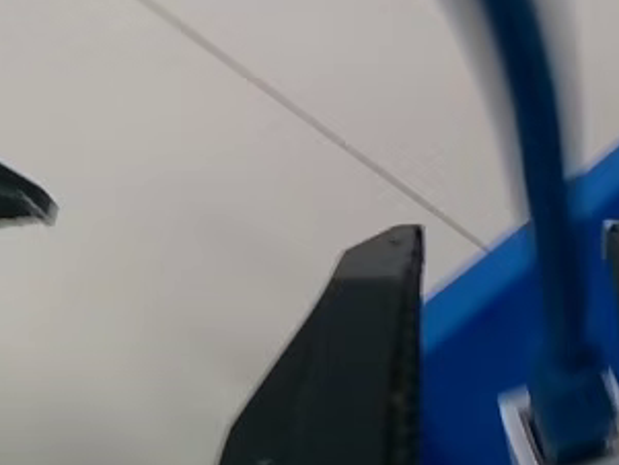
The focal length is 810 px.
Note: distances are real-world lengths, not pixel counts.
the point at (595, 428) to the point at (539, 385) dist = 1.0 centimeters
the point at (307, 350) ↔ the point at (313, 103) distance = 31.6 centimeters
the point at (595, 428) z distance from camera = 9.9 centimeters
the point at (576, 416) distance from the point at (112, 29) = 43.8 centimeters
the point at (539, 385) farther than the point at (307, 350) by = 2.4 centimeters
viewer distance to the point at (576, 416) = 9.9 centimeters
